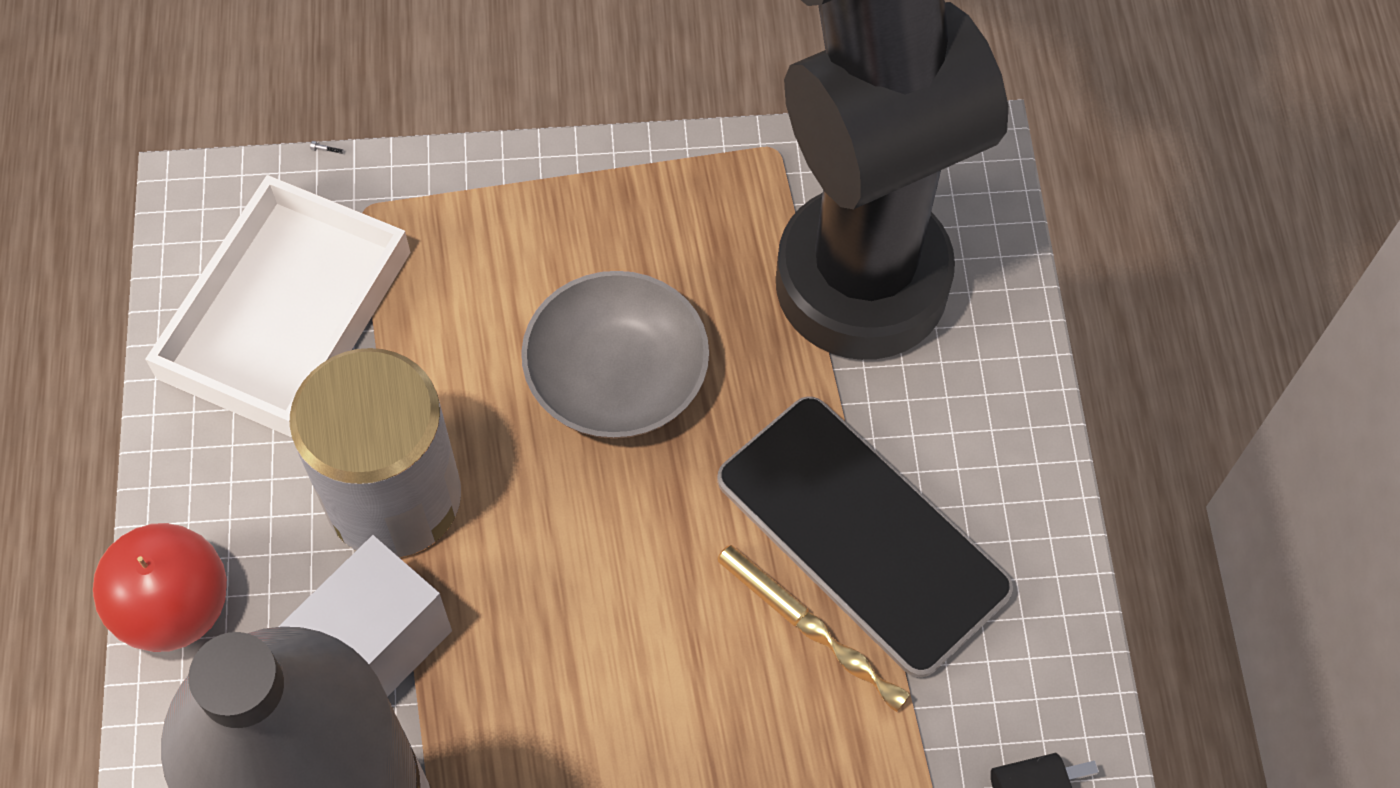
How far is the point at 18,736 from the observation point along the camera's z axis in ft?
5.534

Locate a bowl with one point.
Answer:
(615, 354)

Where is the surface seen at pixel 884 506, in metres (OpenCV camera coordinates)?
(0.100, 0.061, 0.994)

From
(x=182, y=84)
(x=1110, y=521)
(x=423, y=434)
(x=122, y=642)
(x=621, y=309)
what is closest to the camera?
(x=423, y=434)

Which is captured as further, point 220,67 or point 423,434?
point 220,67

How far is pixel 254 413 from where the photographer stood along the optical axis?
100.8 centimetres

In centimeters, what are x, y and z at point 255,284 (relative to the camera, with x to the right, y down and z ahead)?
(-25.6, -6.3, 105.5)

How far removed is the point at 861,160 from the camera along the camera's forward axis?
2.831 feet

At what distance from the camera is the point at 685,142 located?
3.639 feet

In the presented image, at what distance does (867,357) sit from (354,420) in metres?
0.299

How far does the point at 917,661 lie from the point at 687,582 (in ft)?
0.423

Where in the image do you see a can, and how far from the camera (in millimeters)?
(377, 450), 893 millimeters

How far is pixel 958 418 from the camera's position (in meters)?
1.030

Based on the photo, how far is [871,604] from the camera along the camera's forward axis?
3.178 feet

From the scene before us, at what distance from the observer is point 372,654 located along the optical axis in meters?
0.902

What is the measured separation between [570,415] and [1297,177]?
1.224 m

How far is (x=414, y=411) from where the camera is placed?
90.2 cm

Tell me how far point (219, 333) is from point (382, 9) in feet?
3.592

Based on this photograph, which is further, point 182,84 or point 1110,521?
point 182,84
